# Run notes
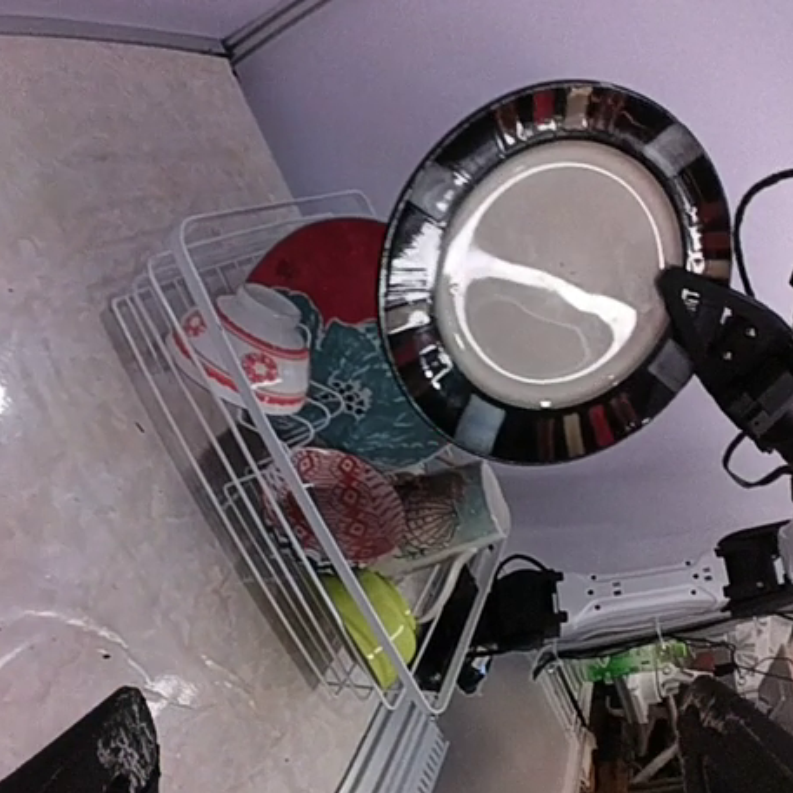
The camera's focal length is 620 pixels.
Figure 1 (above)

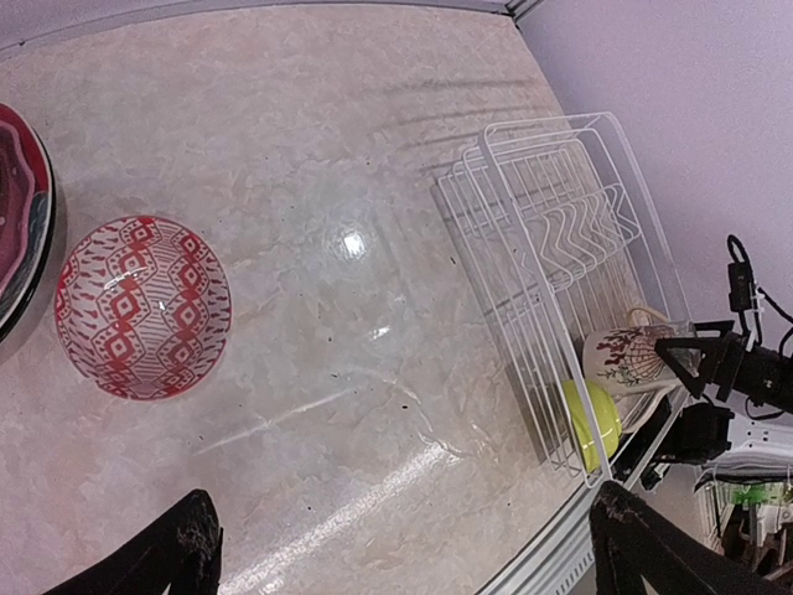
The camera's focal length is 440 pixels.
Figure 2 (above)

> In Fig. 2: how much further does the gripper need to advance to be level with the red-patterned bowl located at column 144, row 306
About 188 mm, forward only.
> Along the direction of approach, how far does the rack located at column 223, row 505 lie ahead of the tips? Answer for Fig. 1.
332 mm ahead.
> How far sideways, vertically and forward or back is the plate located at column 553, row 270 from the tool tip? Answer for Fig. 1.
I'd say 81 mm to the right, 17 mm up and 267 mm forward.
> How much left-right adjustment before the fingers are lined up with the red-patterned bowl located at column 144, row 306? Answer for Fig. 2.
Should be 183 mm to the left.
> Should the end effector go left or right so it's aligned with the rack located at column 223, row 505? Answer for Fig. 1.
Confirmed: left.
